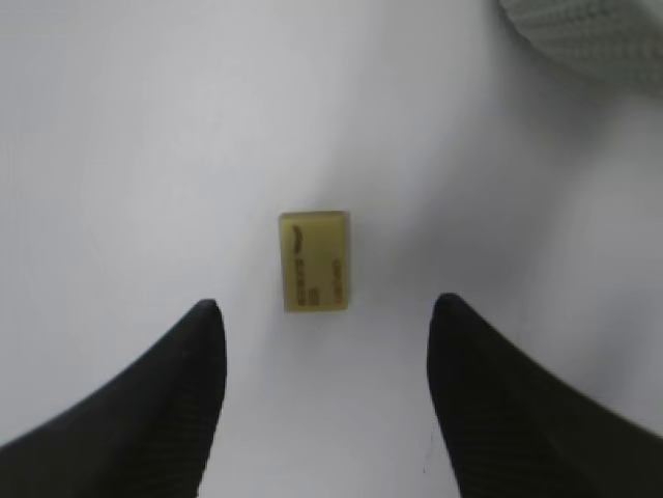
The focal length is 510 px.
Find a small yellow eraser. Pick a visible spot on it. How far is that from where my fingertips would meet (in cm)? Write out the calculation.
Where the fingertips would meet: at (328, 336), depth ≈ 12.1 cm
Small yellow eraser: at (314, 241), depth ≈ 15.8 cm
Ahead = object depth − fingertip depth = 15.8 − 12.1 = 3.7 cm
Right of the fingertips ≈ -0.5 cm
Down from the fingertips ≈ -2.2 cm
Total distance = √(ahead² + right² + down²) = √(3.7² + (-0.5)² + (-2.2)²) = 4.3 cm
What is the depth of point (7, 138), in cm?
16.0
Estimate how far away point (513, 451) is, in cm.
7.3
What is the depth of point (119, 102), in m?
0.158
